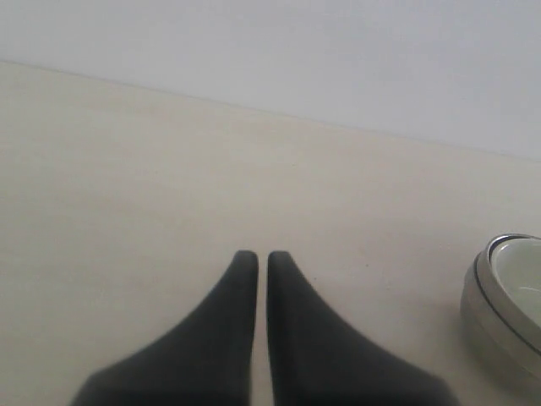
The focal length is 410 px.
Query: How far off is the spot at pixel x=423, y=244 from whoever took this picture?
Result: ~466 mm
Query: the depth at the spot at pixel x=314, y=277?
Result: ~384 mm
Query: Along the optical axis, what's the offset from the spot at pixel x=411, y=189 to the spot at pixel x=420, y=129?
Result: ~155 mm
Query: How far from the camera would you say the spot at pixel x=448, y=253 is?
Result: ~461 mm
Query: Depth reading at the spot at pixel x=397, y=78?
Result: ~658 mm
